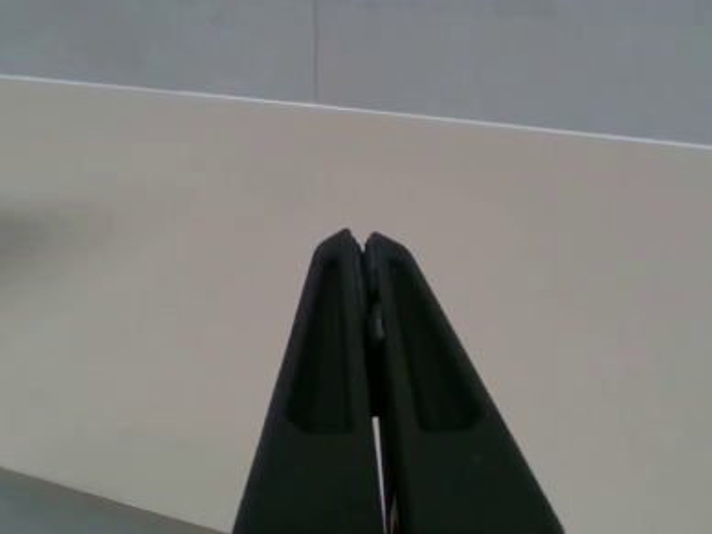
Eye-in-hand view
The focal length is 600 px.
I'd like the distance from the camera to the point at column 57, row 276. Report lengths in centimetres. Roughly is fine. About 45 centimetres.
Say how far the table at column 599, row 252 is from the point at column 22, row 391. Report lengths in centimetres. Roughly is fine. About 43 centimetres.
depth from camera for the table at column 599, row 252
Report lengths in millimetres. About 478 millimetres.
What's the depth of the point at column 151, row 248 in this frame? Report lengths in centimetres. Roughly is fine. About 48 centimetres.
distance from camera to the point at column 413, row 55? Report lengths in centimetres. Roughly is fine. About 70 centimetres.
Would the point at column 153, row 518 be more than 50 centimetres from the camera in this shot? No.
